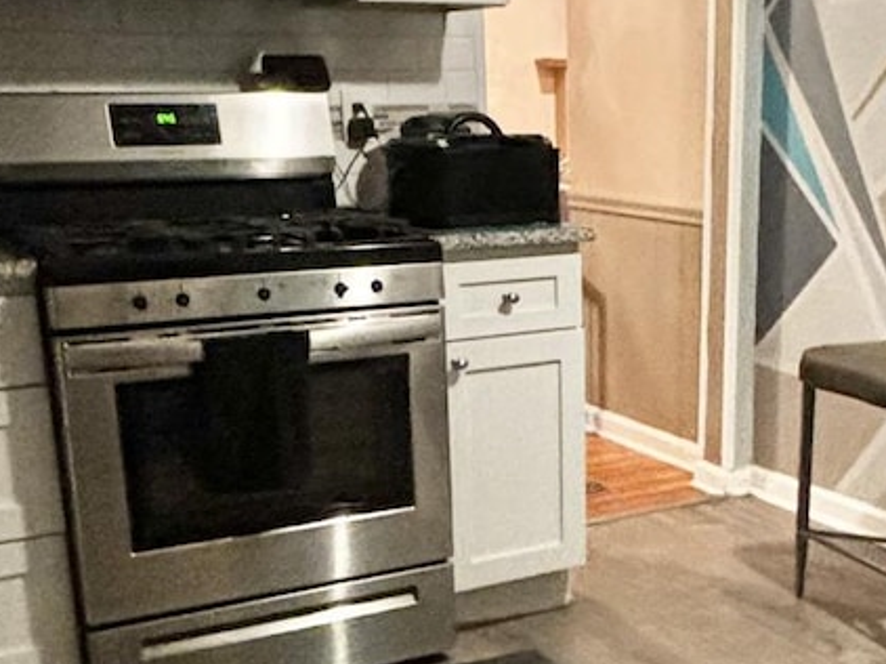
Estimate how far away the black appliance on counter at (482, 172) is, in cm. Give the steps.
Opposite edges: (386, 172), (560, 172)
Physical size ≈ 39.0 cm
Apparent size = 560 − 386 = 174 px
Focal length ≈ 1380 px
Distance from the camera = focal length × physical size / apparent size = 1380 × 39.0 / 174 = 309.3 cm
